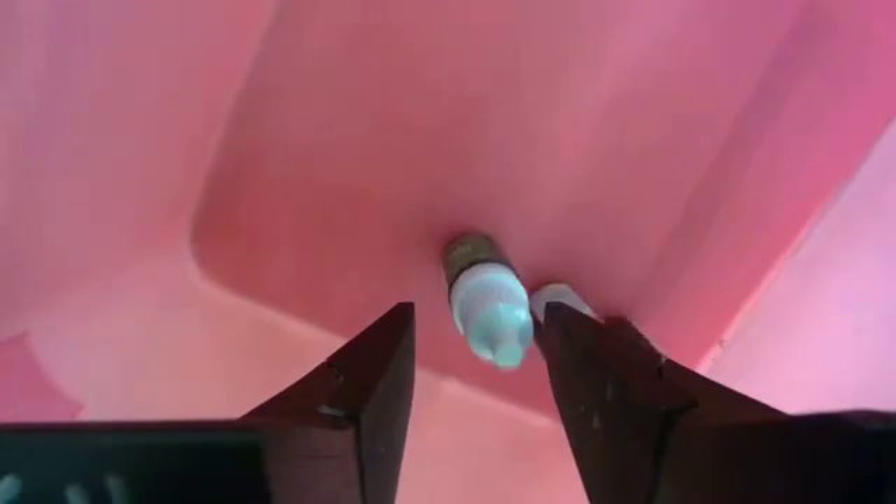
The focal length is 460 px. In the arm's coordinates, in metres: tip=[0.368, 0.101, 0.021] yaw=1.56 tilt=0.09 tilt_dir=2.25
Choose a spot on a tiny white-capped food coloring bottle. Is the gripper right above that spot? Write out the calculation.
Tiny white-capped food coloring bottle: pixel (489, 300)
Where the gripper would land: (491, 330)
Gap right in the picture ≈ -0.002 m
Gap up in the picture ≈ 0.012 m
Picture right, in the arm's axes = (cos(yaw), sin(yaw)) = (cos(1.56), sin(1.56)) = (0.011, 1.000)
Picture up, in the arm's axes = (-sin(yaw), cos(yaw)) = (-1.000, 0.011)
Move = gap right · picture right + gap up · picture up = -0.002 · (0.011, 1.000) + 0.012 · (-1.000, 0.011) = (-0.012, -0.002) m
New position = tip + move = (0.368, 0.101) + (-0.012, -0.002) = (0.356, 0.099) m
Distance to move = √((-0.012)² + (-0.002)²) = 0.012 m
Lined up (within 0.02 m)? 0.012 < 0.02, so yes
